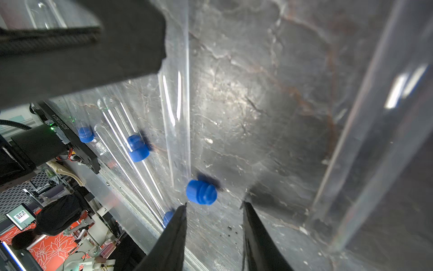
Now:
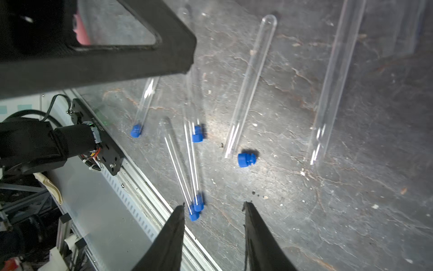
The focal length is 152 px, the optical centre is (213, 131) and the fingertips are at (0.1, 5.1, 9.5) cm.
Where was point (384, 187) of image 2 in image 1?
out of view
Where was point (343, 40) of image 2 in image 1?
out of view
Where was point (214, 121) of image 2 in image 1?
[152, 128]
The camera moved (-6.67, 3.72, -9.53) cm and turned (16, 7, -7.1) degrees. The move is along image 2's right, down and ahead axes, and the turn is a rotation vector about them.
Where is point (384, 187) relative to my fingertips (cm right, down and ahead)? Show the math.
Match in image 1: out of view, so can't triangulate
Depth ≈ 13.9 cm
Right of the camera ≈ 15.7 cm
Down from the camera ≈ 4.8 cm
From the fingertips = (right, down, depth) - fingertips = (15.7, 4.8, 13.9) - (0.1, 5.1, 9.5) = (15.6, -0.3, 4.4) cm
If I closed now, would that point be between the fingertips? no
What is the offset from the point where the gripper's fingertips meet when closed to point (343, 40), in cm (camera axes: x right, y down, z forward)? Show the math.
Match in image 1: out of view, so can't triangulate
Depth ≈ 13.3 cm
Right of the camera ≈ 11.5 cm
Down from the camera ≈ -7.4 cm
From the fingertips = (right, down, depth) - fingertips = (11.5, -7.4, 13.3) - (0.1, 5.1, 9.5) = (11.4, -12.5, 3.8) cm
If I closed now, would that point be between the fingertips? no
